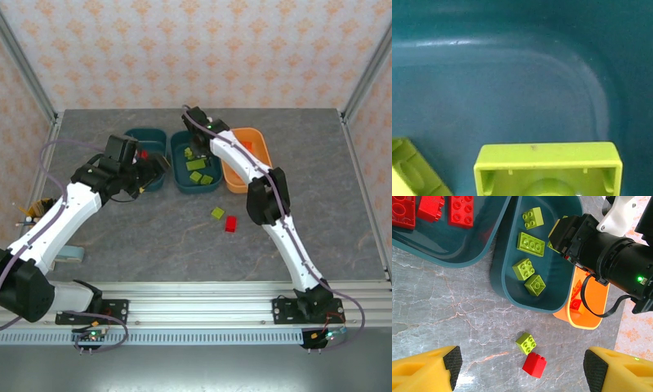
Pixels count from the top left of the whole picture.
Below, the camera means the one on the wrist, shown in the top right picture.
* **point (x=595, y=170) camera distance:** 72 millimeters
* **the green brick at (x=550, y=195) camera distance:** 71 millimeters
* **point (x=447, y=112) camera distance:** 139 millimeters
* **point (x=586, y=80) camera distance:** 134 millimeters
